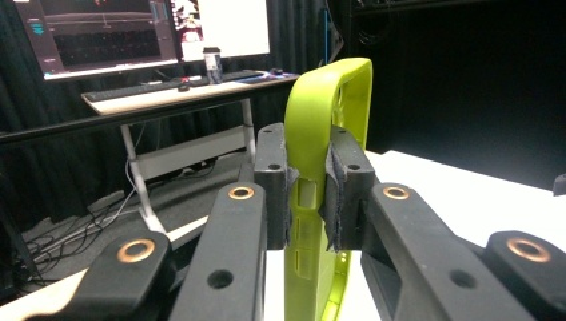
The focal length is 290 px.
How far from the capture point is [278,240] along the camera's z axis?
9.0 cm

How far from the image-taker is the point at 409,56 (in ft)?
4.211

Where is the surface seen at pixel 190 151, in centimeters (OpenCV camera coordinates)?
(-58.8, -5.7, 184.0)

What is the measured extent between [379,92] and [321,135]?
4.867ft

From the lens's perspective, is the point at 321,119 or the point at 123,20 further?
the point at 123,20

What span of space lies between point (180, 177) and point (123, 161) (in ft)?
1.350

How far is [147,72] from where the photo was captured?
1592 millimetres

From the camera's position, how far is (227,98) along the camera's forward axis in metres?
1.226

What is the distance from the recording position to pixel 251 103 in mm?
2433

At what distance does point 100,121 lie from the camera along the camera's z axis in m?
0.941

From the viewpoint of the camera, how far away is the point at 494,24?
3.233 feet

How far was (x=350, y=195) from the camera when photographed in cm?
8.3

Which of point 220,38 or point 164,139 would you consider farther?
point 164,139

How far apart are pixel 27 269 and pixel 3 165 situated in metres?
0.621

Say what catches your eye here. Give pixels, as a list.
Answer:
- desk (142, 100)

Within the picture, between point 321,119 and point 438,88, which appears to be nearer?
point 321,119

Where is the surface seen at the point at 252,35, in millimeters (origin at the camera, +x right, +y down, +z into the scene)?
(-186, -782, 1805)

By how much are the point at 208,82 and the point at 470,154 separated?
117.8 cm
